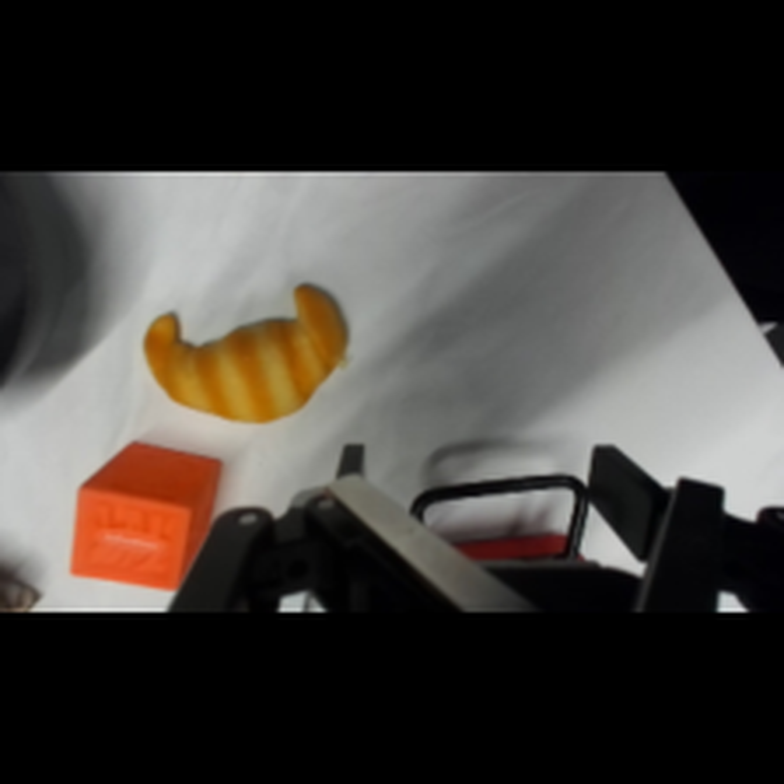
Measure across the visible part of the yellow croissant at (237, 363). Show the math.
Physical size ≈ 10.6 cm
Opposite edges: (154, 381), (346, 341)
Apparent size = sqrt((346 - 154)^2 + (381 - 341)^2) = 196 px
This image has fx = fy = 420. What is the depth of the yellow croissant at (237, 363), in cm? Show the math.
Depth = focal length * physical size / apparent size = 420 * 10.6 / 196 = 22.7 cm
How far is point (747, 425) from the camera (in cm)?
28.5
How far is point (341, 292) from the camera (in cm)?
23.5
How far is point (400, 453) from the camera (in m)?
0.270
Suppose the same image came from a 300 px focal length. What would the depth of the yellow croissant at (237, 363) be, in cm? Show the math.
Depth = focal length * physical size / apparent size = 300 * 10.6 / 196 = 16.2 cm
